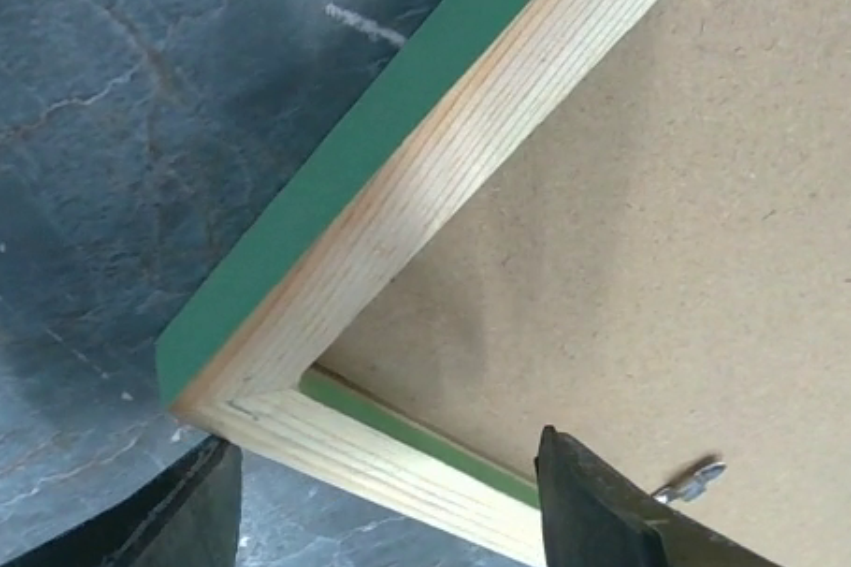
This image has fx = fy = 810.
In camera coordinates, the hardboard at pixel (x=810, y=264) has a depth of 184mm.
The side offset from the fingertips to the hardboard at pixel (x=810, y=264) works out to 95mm right.
